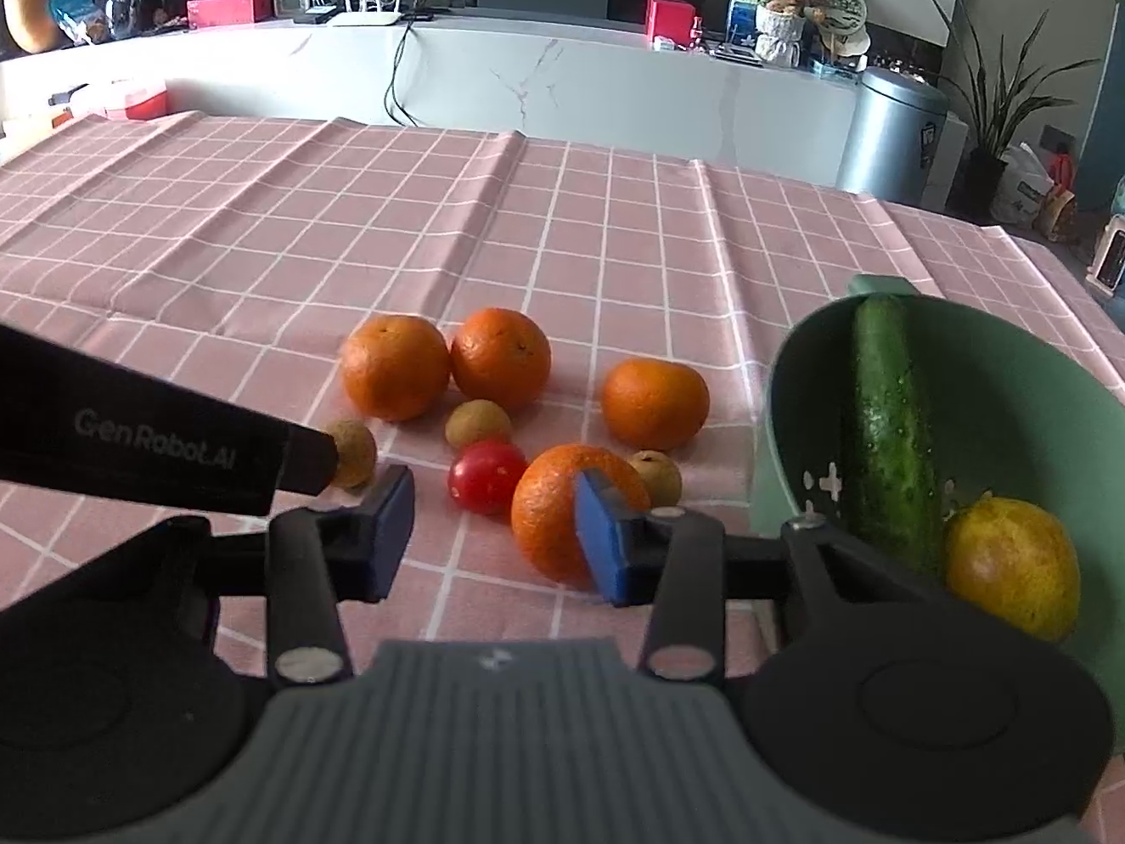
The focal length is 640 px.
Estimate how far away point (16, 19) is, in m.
1.591
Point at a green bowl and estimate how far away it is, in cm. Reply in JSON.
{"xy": [1023, 423], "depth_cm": 20.6}
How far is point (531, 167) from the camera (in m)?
0.501
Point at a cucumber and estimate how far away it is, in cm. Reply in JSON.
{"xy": [891, 499], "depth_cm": 16.6}
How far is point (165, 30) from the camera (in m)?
1.708
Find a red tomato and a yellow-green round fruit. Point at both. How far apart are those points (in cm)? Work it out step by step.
Red tomato: at (486, 476), depth ≈ 22.0 cm
Yellow-green round fruit: at (655, 469), depth ≈ 22.1 cm
Gap in the image plane ≈ 6.1 cm
Depth gap = 22.1 − 22.0 = 0.1 cm
Distance = √(gap in the image plane² + depth gap²) = √(6.1² + 0.1²) = 6.1 cm
